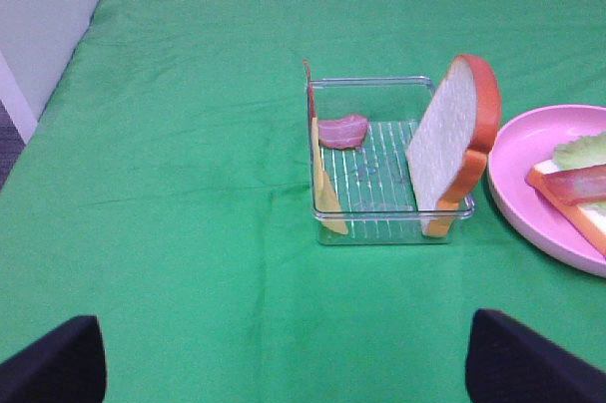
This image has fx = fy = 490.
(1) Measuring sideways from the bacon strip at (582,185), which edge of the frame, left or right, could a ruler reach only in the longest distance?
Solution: left
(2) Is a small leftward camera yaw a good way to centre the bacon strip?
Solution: no
